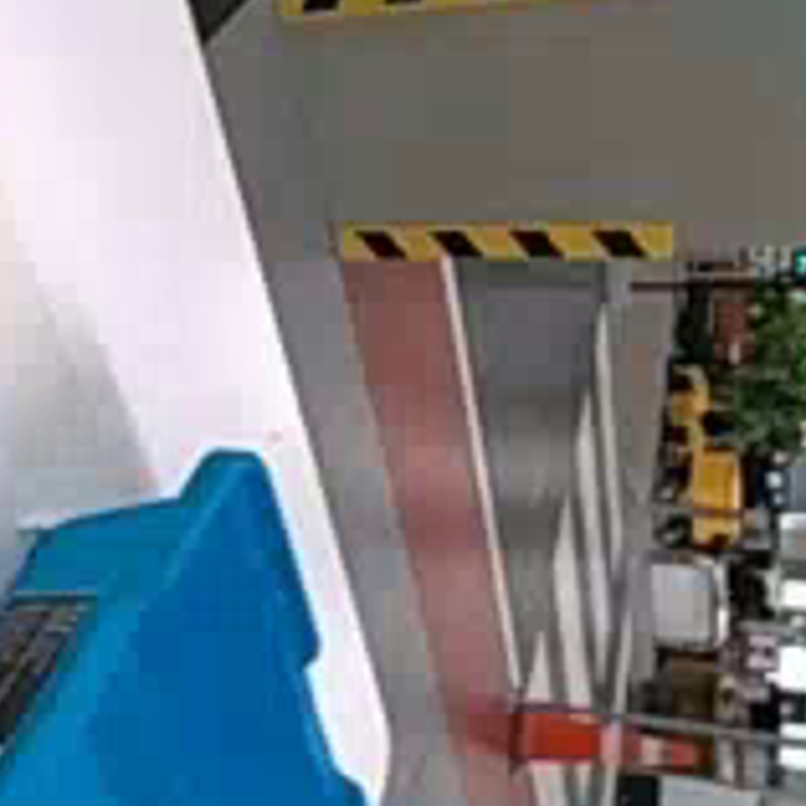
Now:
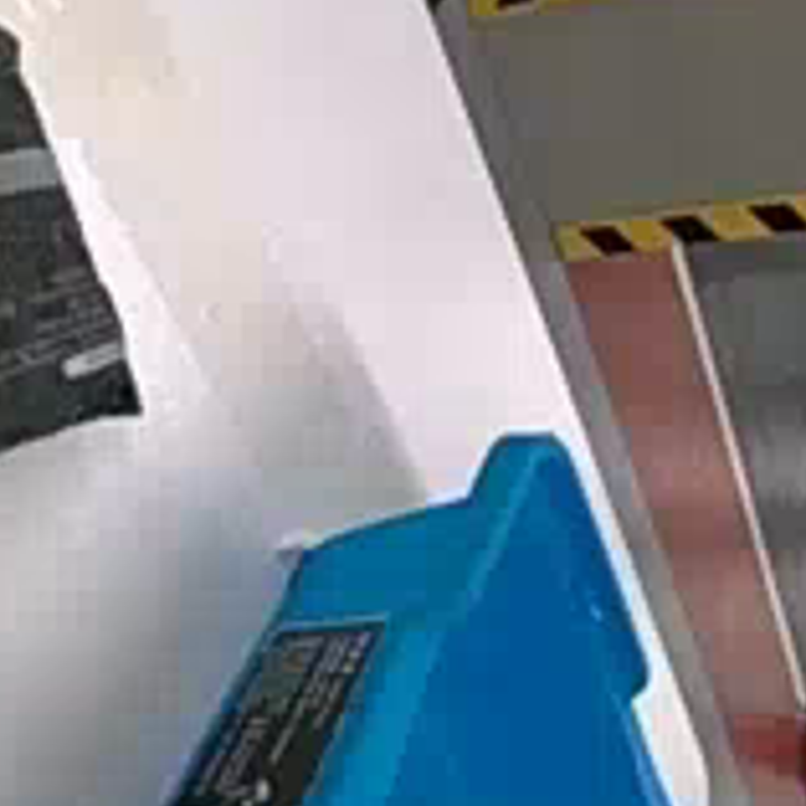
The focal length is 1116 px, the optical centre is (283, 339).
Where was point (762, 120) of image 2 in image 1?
[529, 153]
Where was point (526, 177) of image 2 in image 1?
[312, 176]
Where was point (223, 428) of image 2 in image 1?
out of view
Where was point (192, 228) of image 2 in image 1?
out of view
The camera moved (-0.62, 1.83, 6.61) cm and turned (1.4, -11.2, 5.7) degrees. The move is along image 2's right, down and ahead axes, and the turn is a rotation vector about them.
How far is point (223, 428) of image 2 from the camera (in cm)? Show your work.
Match in image 1: out of view, so can't triangulate
Depth by eye ≈ 30.5 cm
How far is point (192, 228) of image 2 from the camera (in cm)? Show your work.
Match in image 1: out of view, so can't triangulate
Depth by eye ≈ 30.4 cm
